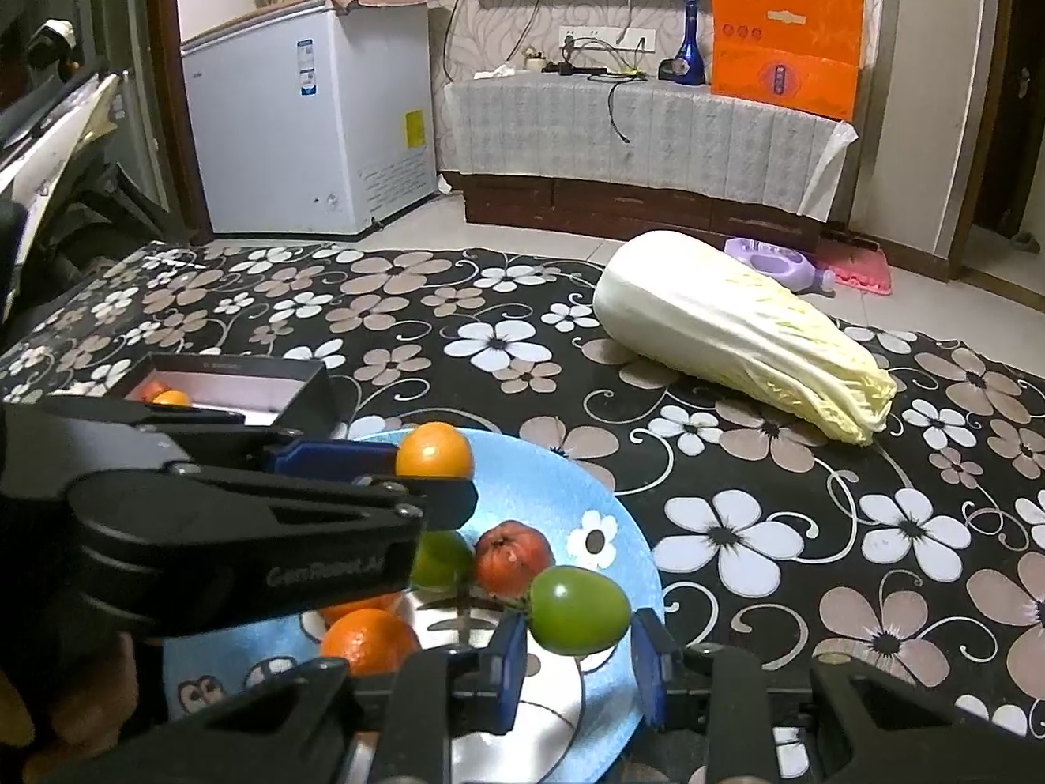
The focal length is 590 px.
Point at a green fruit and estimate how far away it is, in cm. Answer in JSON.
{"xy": [580, 613], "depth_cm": 14.2}
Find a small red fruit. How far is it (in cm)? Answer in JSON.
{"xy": [510, 552], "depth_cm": 22.8}
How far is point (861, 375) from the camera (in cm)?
31.5
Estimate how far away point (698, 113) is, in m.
1.369
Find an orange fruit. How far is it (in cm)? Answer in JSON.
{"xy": [436, 449], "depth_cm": 21.8}
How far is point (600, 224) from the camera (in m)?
1.731
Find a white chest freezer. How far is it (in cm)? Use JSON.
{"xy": [309, 99], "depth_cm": 145.3}
